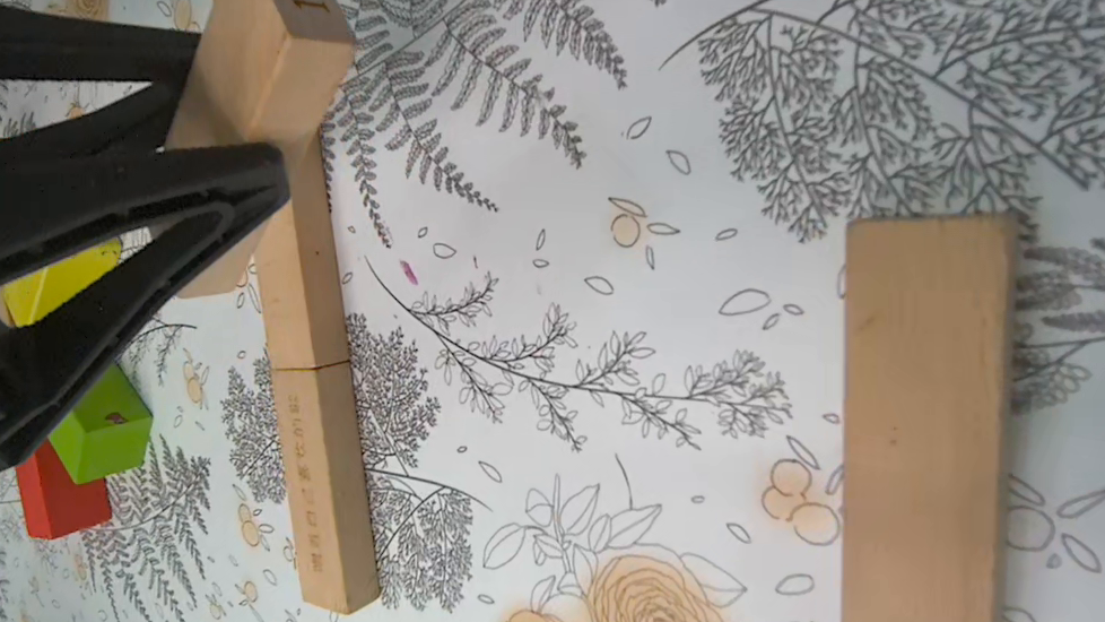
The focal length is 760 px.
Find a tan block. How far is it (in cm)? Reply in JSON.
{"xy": [314, 395], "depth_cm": 23.7}
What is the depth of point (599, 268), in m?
0.18
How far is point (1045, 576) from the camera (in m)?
0.14
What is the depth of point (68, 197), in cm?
12.7
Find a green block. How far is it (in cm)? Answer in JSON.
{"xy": [103, 433], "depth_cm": 32.6}
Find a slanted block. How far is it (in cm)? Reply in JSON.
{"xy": [66, 508], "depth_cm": 36.4}
